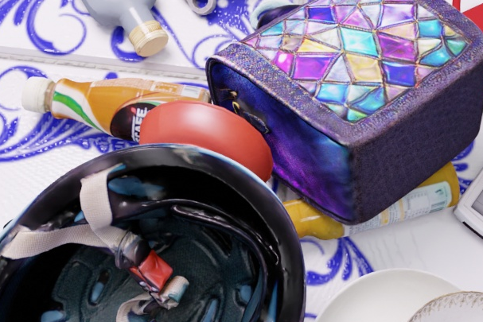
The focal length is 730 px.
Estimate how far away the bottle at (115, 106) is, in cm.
67.7
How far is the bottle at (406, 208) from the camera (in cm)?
67.4
